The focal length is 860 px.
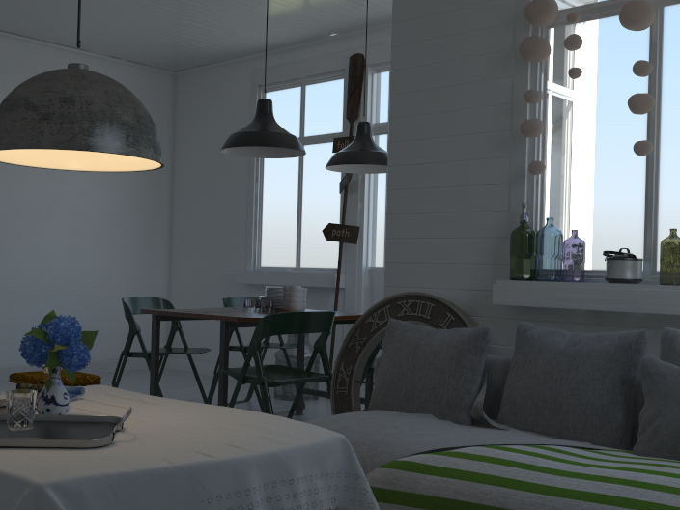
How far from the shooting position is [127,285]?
397 inches

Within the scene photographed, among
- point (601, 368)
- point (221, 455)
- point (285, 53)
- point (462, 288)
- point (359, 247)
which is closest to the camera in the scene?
point (221, 455)

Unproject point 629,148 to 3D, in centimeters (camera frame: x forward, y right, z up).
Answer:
(441, 145, 54)

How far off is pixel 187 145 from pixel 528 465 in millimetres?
7844

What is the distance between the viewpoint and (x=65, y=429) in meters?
2.64

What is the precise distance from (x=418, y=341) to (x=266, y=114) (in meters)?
2.69

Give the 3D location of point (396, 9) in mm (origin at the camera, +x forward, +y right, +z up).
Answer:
(5333, 346, 1516)

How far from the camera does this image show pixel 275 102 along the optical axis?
9.48 metres

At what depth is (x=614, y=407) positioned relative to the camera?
3.75 metres

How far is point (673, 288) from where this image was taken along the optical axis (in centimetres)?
402

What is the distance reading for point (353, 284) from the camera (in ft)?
28.0

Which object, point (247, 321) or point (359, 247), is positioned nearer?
point (247, 321)

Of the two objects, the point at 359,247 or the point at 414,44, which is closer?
the point at 414,44

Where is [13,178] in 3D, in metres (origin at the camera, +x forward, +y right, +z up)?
(8.98, -3.49, 0.82)

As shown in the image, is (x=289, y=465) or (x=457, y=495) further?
(x=457, y=495)

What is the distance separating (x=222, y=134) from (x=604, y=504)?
25.3ft

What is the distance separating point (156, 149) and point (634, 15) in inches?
99.8

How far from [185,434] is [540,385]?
1901 millimetres

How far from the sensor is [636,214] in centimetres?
437

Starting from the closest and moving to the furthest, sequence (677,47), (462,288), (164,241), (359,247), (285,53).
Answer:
(677,47), (462,288), (359,247), (285,53), (164,241)

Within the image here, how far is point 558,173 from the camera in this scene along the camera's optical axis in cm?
466

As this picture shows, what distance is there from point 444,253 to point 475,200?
362 millimetres

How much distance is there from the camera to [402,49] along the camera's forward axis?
5293 mm
